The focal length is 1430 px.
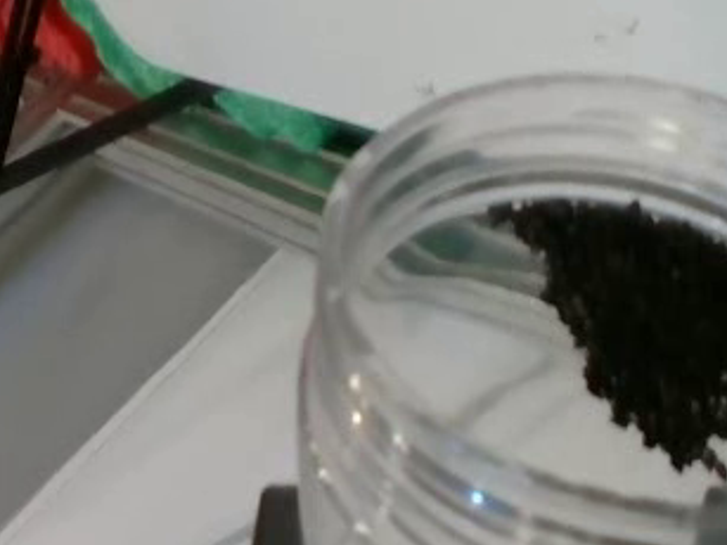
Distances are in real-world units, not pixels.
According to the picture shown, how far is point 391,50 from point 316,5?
46 millimetres

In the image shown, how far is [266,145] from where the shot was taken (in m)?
1.008

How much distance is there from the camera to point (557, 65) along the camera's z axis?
0.564 metres

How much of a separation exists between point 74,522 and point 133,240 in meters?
0.279

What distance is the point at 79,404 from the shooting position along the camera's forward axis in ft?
3.350

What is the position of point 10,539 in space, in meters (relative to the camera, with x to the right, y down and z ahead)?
(-0.238, 0.180, 0.950)

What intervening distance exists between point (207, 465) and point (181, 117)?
30.1 cm

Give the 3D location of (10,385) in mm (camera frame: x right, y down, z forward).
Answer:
(-268, 86, 1072)

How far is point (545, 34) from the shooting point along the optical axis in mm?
553

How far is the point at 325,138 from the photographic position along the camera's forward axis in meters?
0.951

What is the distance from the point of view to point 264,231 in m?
1.015

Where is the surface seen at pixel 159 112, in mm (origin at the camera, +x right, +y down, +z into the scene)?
(-127, -101, 891)

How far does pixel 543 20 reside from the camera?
548mm

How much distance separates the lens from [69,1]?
1.067 metres

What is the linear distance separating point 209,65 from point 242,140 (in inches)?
8.32

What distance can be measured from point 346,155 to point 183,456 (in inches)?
8.99

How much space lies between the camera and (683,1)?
484 mm
